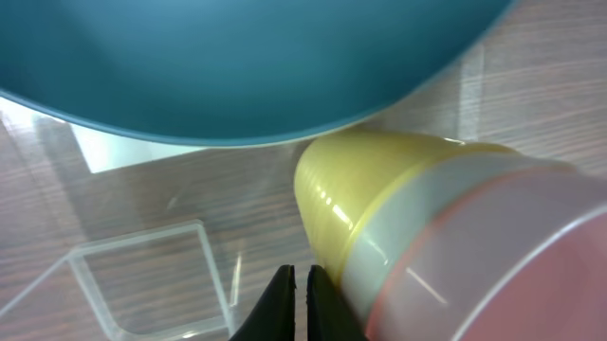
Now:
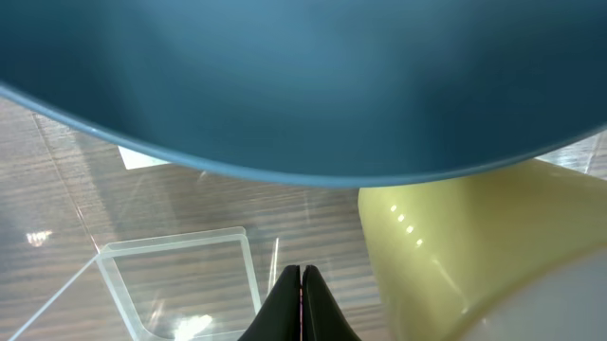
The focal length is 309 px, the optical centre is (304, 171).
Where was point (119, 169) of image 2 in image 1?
[85, 175]
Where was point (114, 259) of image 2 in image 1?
[84, 257]
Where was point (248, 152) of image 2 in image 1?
[168, 127]
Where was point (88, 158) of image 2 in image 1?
[57, 168]
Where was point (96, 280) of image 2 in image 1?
[69, 281]
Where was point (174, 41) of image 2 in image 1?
[119, 61]
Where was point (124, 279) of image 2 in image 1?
[95, 278]
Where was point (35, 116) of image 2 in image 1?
[9, 135]
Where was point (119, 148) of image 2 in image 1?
[85, 152]
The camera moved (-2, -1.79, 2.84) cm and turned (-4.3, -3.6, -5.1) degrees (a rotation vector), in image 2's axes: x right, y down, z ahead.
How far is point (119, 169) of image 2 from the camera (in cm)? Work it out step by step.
Same point in image 1: (85, 175)
Lens distortion: small
With the camera's turn undone = (85, 175) rotated by (4.3, 3.6, 5.1) degrees = (114, 134)
Disparity in y = 134 - 169 = -35 px
Pixels from centre = 134 - 171 = -37 px
Depth = (focal length * move down - pixels from centre * move ahead) / disparity = (309 * (-1.79) - (-37) * 2.84) / (-35) = (-553.11 - (-105.08)) / (-35) = -448.03 / (-35) = 12.8 cm
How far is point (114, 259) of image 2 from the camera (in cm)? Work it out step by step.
Same point in image 1: (84, 257)
Lens distortion: small
With the camera's turn undone = (84, 257) rotated by (4.3, 3.6, 5.1) degrees = (110, 212)
Disparity in y = 212 - 259 = -47 px
Pixels from centre = 212 - 171 = 41 px
Depth = (focal length * move down - pixels from centre * move ahead) / disparity = (309 * (-1.79) - 41 * 2.84) / (-47) = (-553.11 - 116.44) / (-47) = -669.55 / (-47) = 14.2 cm
